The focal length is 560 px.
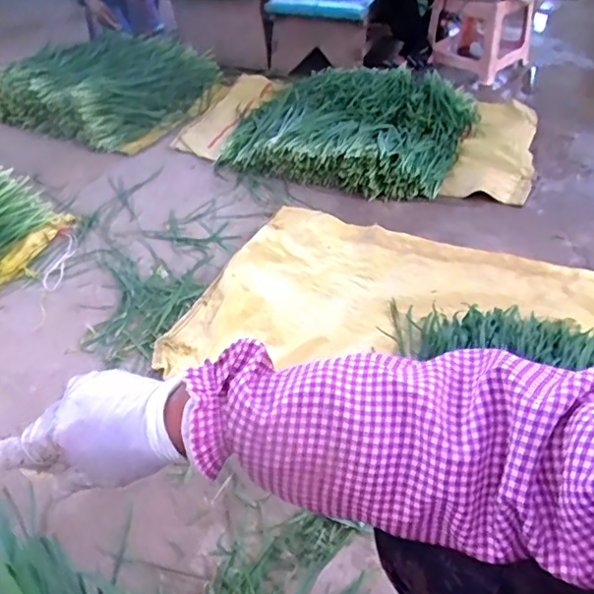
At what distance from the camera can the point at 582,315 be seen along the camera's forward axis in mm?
1038

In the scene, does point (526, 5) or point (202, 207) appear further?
point (526, 5)

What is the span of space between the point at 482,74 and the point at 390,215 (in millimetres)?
784

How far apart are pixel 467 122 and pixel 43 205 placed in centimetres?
115.6

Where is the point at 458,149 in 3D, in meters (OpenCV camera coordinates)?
(0.430, -0.391, 1.494)

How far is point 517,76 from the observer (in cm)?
196.0

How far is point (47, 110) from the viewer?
5.364 ft

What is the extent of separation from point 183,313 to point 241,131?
2.082 ft

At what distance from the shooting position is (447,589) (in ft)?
1.306

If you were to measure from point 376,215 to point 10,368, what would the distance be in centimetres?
83.2

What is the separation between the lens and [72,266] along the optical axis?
4.029ft

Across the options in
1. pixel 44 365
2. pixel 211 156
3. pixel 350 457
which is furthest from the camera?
pixel 211 156

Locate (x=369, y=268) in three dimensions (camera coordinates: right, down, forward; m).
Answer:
(0.151, -0.058, 1.172)

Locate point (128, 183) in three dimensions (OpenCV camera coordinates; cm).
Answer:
(-43.5, -29.3, 144.8)

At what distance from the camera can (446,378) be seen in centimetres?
35.6

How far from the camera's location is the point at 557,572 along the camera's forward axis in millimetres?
313

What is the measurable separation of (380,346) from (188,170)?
2.546 feet

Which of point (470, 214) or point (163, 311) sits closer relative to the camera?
point (163, 311)

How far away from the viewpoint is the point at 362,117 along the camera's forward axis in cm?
146.8

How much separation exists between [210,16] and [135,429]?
67.32 inches

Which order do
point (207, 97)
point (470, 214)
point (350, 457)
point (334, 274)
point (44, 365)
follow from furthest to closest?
point (207, 97) > point (470, 214) > point (334, 274) > point (44, 365) > point (350, 457)

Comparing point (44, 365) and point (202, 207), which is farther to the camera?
point (202, 207)

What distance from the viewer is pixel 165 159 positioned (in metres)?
1.529
